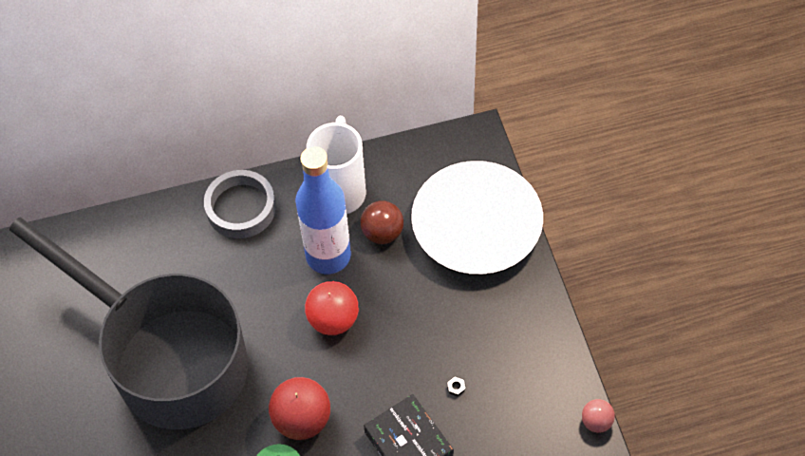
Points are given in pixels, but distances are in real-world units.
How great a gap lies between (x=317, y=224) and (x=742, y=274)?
3.528ft

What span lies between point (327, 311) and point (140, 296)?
0.234 m

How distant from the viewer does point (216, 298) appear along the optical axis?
1639 mm

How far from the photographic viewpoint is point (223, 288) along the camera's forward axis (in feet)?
5.637

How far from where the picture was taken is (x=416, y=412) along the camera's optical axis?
5.228 feet

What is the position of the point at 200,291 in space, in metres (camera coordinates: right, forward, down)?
(-0.252, 1.645, 0.079)

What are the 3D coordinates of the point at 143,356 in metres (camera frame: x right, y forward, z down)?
(-0.328, 1.666, 0.163)

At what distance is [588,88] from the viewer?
2.623 meters

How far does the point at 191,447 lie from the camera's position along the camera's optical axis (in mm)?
1607

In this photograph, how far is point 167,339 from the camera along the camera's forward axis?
167.8 centimetres

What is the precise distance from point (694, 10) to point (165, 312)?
148.0 cm

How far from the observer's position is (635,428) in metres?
2.256

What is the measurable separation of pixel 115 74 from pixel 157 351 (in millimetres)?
386

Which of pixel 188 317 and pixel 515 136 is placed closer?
pixel 188 317

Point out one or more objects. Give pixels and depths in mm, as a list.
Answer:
- pot (162, 340): 1677 mm

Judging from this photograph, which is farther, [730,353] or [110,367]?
[730,353]

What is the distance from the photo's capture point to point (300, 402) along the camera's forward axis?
156.0 cm

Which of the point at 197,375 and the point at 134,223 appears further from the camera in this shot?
the point at 134,223
